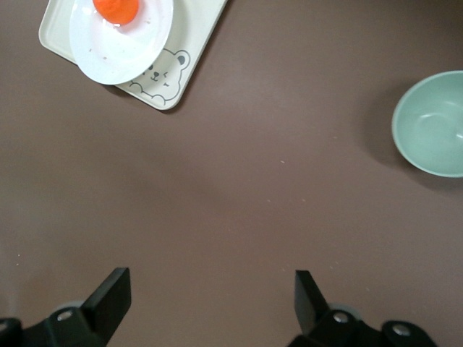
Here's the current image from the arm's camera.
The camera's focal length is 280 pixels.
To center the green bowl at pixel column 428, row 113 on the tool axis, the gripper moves 26.8 centimetres right and 11.6 centimetres up.
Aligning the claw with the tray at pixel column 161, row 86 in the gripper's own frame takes 11.4 centimetres left and 17.7 centimetres up.
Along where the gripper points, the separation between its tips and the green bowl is 21.1 centimetres.
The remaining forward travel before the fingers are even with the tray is 35.9 centimetres.
